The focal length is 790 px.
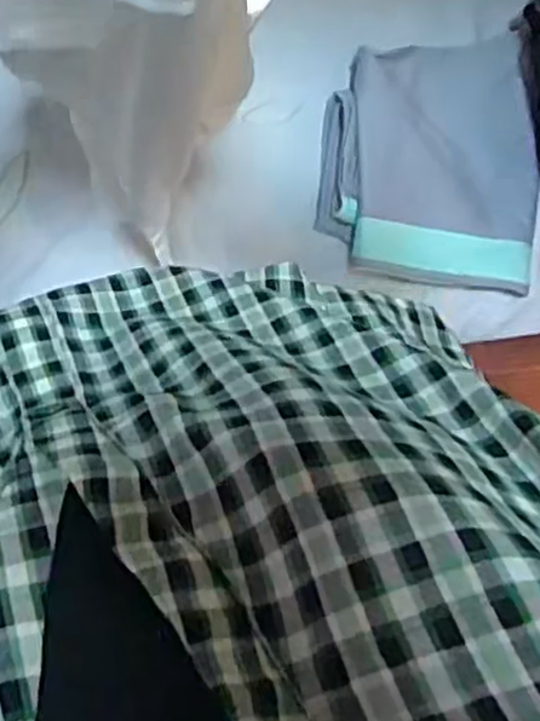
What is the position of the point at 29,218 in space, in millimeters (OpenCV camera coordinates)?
(-237, -140, 784)

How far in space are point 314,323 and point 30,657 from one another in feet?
0.560

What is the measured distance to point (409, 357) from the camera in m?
0.290

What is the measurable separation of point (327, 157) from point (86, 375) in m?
0.598

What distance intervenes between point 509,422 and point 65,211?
624 millimetres

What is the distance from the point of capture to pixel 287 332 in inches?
12.72

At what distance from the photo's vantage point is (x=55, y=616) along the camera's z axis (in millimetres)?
198

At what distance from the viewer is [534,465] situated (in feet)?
0.795

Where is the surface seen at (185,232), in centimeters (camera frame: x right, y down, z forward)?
(-8.4, -12.7, 78.8)

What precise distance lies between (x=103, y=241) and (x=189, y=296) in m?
0.451

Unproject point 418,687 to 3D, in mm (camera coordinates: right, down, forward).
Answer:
(35, 77, 186)

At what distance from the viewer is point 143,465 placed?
241 millimetres

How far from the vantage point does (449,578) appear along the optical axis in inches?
7.59

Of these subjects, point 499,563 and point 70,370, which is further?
point 70,370

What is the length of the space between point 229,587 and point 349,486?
41 mm

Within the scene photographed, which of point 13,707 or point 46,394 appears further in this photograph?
point 46,394

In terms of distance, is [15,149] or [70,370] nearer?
[70,370]

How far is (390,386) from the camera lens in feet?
0.941

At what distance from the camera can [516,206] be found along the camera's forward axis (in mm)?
900

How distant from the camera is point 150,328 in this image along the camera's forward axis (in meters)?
0.330

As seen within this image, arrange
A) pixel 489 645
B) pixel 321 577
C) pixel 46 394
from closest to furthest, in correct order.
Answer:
pixel 489 645, pixel 321 577, pixel 46 394

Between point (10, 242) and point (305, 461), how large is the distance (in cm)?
63.7

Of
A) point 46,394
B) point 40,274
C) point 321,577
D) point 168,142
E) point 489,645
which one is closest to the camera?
point 489,645
